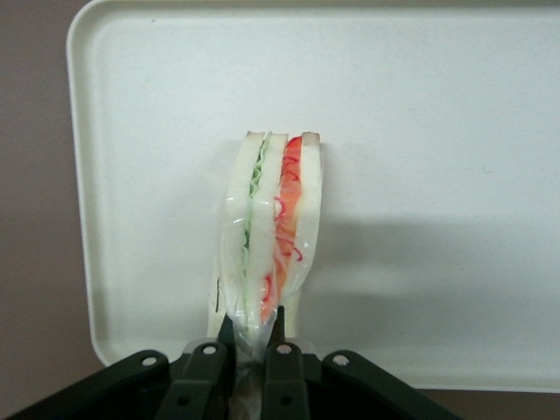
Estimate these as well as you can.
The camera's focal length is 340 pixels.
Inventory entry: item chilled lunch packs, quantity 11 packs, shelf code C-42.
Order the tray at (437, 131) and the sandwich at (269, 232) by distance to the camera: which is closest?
sandwich
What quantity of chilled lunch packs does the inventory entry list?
The entry lists 11 packs.
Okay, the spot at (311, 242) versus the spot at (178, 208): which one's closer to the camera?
spot at (311, 242)
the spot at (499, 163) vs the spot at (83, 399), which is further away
spot at (499, 163)
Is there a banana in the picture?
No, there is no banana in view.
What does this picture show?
A black two-fingered gripper is at a wrapped sandwich with green and red-orange fillings, over a white tray.
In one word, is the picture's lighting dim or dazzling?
Dim
